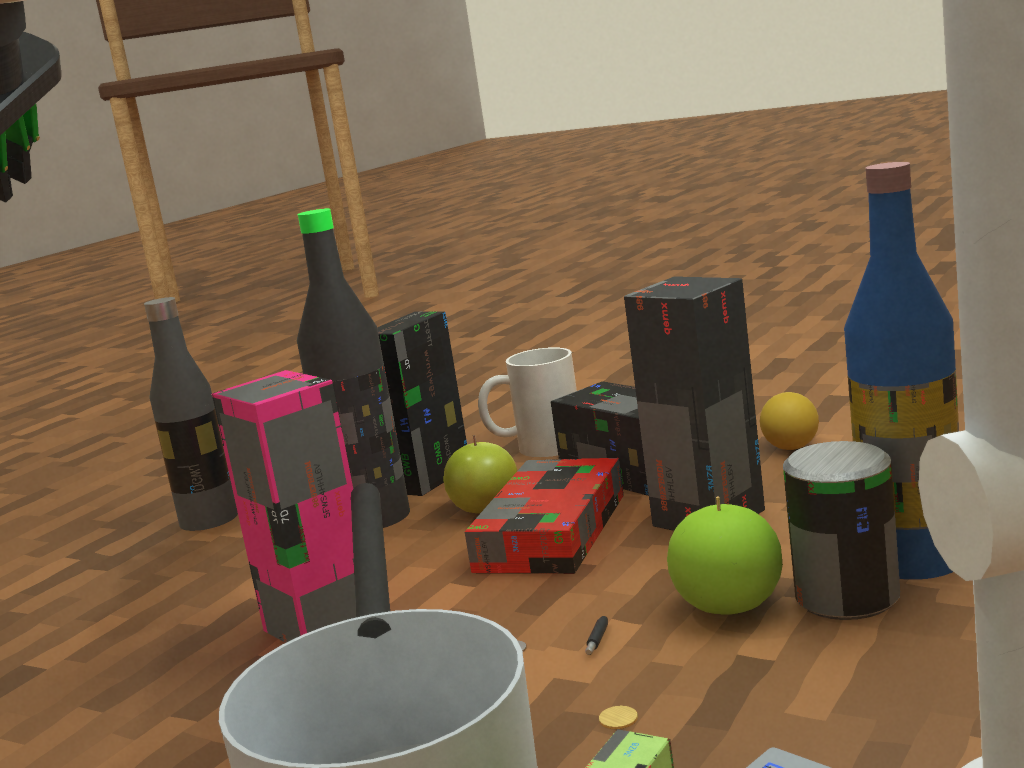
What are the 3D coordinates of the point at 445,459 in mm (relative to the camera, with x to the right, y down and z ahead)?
(-69, 78, 1273)

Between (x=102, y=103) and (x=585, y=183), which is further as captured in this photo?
(x=102, y=103)

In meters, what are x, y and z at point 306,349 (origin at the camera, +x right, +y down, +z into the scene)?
(-0.189, -0.032, 1.133)

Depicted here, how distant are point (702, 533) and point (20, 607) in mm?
633

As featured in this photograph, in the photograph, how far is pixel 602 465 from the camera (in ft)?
3.73

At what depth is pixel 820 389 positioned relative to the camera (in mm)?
1389

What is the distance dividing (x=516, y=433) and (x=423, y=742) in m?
0.57

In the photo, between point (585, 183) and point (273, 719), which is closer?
point (273, 719)

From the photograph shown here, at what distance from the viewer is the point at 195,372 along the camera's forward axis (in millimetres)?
1221

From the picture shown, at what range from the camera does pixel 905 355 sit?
86.7 cm

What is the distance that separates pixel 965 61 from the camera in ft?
1.64

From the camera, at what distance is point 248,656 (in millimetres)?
952

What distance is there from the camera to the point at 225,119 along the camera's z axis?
453.1 centimetres

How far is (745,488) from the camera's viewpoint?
1054 mm

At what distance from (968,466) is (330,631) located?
15.76 inches

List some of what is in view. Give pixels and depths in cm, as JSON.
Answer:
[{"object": "box", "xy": [422, 396], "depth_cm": 123.8}]

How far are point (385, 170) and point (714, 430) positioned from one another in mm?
4239

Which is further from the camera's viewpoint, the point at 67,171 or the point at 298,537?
the point at 67,171
